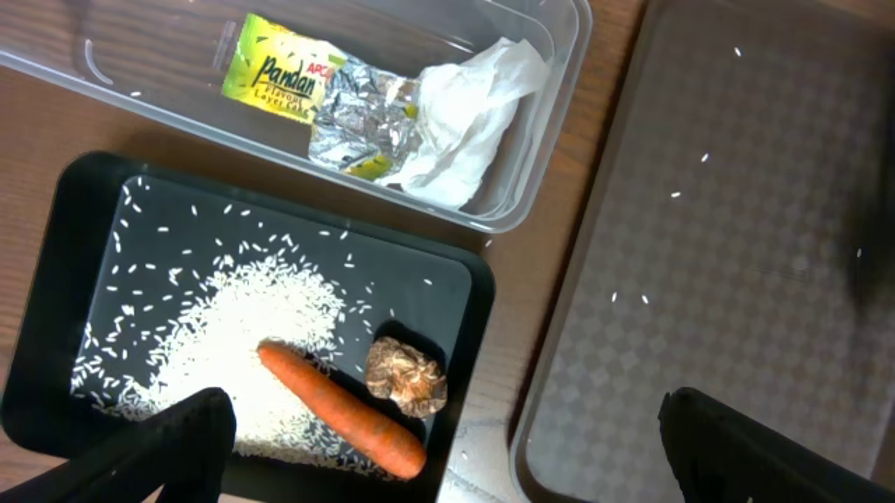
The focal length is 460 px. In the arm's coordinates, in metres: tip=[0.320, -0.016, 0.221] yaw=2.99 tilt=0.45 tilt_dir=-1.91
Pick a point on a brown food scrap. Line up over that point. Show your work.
Brown food scrap: at (406, 377)
Spot straight below the gripper: (420, 294)
Gap right in the image ≈ -0.010 m
Gap up in the image ≈ -0.054 m
Image right, in the arm's axes = (cos(yaw), sin(yaw)) = (cos(2.99), sin(2.99)) = (-0.989, 0.151)
Image up, in the arm's axes = (-sin(yaw), cos(yaw)) = (-0.151, -0.989)
Move = gap right × image right + gap up × image up = -0.010 × (-0.989, 0.151) + (-0.054) × (-0.151, -0.989) = (0.018, 0.052) m
Goal = tip + move = (0.320, -0.016) + (0.018, 0.052) = (0.338, 0.036) m
Distance to move = √(0.018² + 0.052²) = 0.055 m
Lined up to begin with (within 0.02 m)? 0.055 ≥ 0.02, so no
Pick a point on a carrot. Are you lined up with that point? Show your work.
Carrot: at (368, 431)
Spot straight below the gripper: (420, 294)
Gap right in the image ≈ -0.035 m
Gap up in the image ≈ -0.089 m
Image right, in the arm's axes = (cos(yaw), sin(yaw)) = (cos(2.99), sin(2.99)) = (-0.989, 0.151)
Image up, in the arm's axes = (-sin(yaw), cos(yaw)) = (-0.151, -0.989)
Move = gap right × image right + gap up × image up = -0.035 × (-0.989, 0.151) + (-0.089) × (-0.151, -0.989) = (0.048, 0.083) m
Goal = tip + move = (0.320, -0.016) + (0.048, 0.083) = (0.368, 0.067) m
Distance to move = √(0.048² + 0.083²) = 0.096 m
Lined up (within 0.02 m)? 0.096 ≥ 0.02, so no
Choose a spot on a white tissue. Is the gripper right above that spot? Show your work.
White tissue: at (470, 91)
Spot straight below the gripper: (420, 294)
Gap right in the image ≈ 0.029 m
Gap up in the image ≈ 0.131 m
Image right, in the arm's axes = (cos(yaw), sin(yaw)) = (cos(2.99), sin(2.99)) = (-0.989, 0.151)
Image up, in the arm's axes = (-sin(yaw), cos(yaw)) = (-0.151, -0.989)
Move = gap right × image right + gap up × image up = 0.029 × (-0.989, 0.151) + 0.131 × (-0.151, -0.989) = (-0.048, -0.125) m
Goal = tip + move = (0.320, -0.016) + (-0.048, -0.125) = (0.272, -0.141) m
Distance to move = √((-0.048)² + (-0.125)²) = 0.134 m
Lined up (within 0.02 m)? 0.134 ≥ 0.02, so no
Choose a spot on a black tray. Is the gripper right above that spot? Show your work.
Black tray: at (53, 425)
Spot straight below the gripper: (420, 294)
Gap right in the image ≈ -0.238 m
Gap up in the image ≈ -0.084 m
Image right, in the arm's axes = (cos(yaw), sin(yaw)) = (cos(2.99), sin(2.99)) = (-0.989, 0.151)
Image up, in the arm's axes = (-sin(yaw), cos(yaw)) = (-0.151, -0.989)
Move = gap right × image right + gap up × image up = -0.238 × (-0.989, 0.151) + (-0.084) × (-0.151, -0.989) = (0.248, 0.047) m
Goal = tip + move = (0.320, -0.016) + (0.248, 0.047) = (0.568, 0.031) m
Distance to move = √(0.248² + 0.047²) = 0.252 m
Lined up (within 0.02 m)? 0.252 ≥ 0.02, so no
